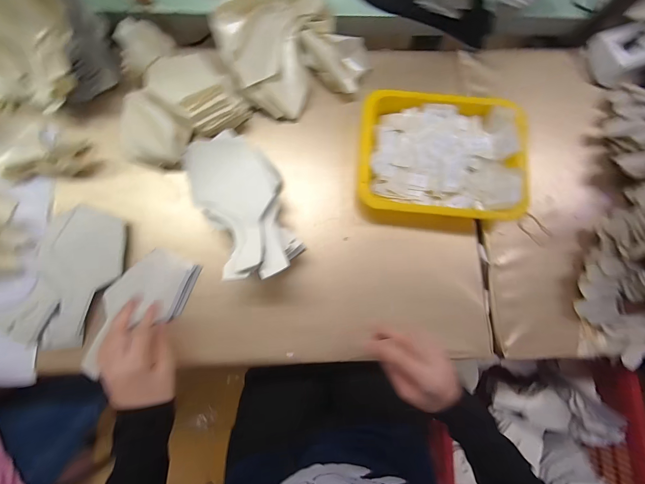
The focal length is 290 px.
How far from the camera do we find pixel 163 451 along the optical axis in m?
0.346

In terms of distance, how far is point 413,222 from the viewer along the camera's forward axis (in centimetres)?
46.4

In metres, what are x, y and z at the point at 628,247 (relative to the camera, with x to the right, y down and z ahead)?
(0.430, 0.007, 0.403)

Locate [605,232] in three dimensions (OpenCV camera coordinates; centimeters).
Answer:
(42.8, -1.4, 43.3)

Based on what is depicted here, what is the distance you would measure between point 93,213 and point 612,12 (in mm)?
867

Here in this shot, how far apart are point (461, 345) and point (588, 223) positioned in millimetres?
285

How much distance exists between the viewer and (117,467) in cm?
31.6

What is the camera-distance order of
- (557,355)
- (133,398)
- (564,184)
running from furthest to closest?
(564,184)
(557,355)
(133,398)

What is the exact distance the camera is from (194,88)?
0.440 metres

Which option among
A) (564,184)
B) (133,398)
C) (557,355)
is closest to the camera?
(133,398)

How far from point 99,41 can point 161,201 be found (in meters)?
0.281

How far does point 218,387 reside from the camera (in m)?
1.051

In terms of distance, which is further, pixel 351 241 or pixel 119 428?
pixel 351 241

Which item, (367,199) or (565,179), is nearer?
(367,199)

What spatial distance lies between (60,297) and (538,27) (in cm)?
87.5

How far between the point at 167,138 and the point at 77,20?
22.3 cm

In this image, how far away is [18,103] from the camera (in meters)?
0.455

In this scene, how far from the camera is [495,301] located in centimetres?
43.9

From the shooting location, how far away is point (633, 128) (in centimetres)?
45.5

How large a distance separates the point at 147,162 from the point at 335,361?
0.420 metres

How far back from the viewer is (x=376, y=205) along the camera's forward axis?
437 millimetres

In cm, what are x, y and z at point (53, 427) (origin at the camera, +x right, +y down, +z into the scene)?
(-47.7, 32.9, 50.9)

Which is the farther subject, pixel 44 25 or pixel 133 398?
pixel 44 25
